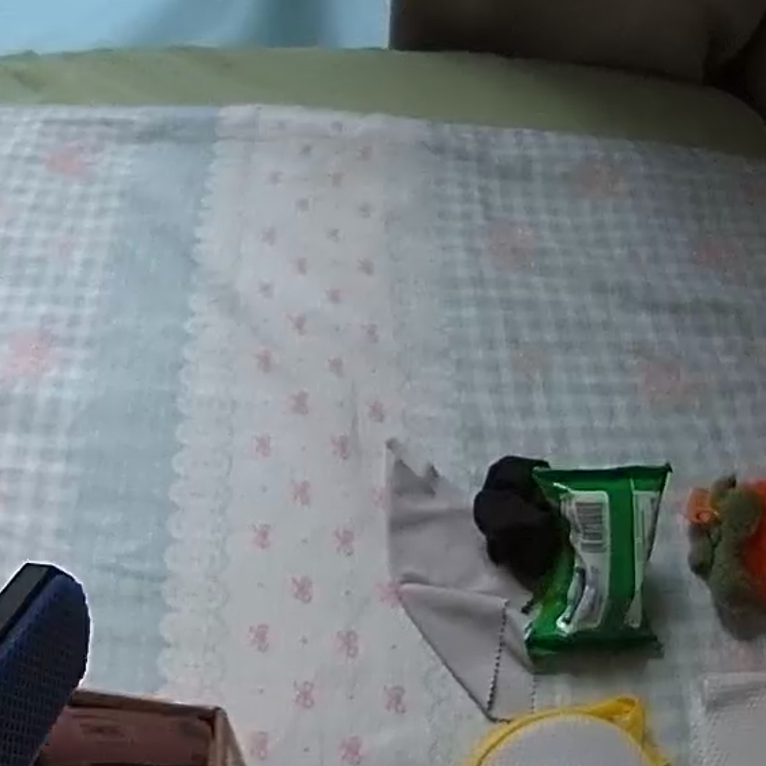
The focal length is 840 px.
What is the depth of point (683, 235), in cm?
66.1
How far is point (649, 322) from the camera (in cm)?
59.9
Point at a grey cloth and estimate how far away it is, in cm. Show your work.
Pixel: (461, 600)
Endpoints: (405, 609), (488, 560)
Size in the image = sqrt((488 - 405)^2 + (609 - 560)^2) = 96 px
Physical size ≈ 5.5 cm
Depth = focal length * physical size / size in the image = 840 * 5.5 / 96 = 48.1 cm
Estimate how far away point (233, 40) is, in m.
1.002
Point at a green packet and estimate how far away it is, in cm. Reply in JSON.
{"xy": [590, 600], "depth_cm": 41.6}
